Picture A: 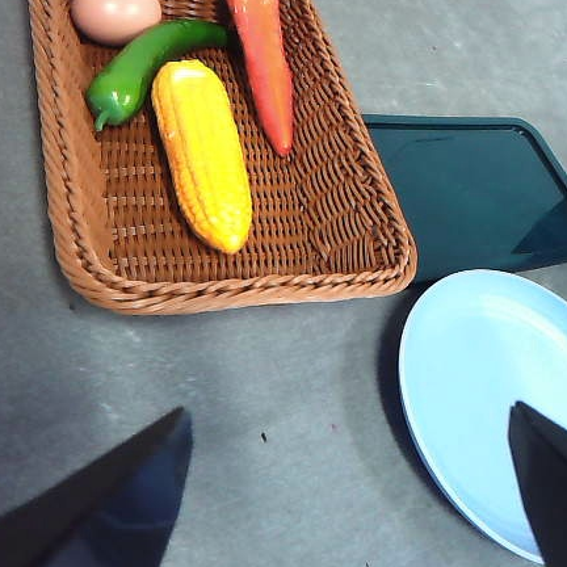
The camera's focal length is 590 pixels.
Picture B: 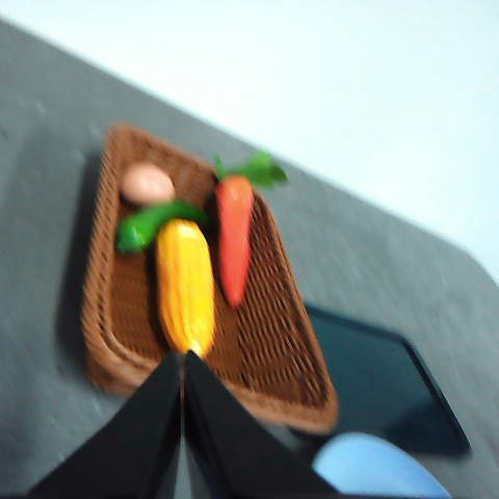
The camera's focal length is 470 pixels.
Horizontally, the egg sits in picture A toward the left.
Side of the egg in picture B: left.
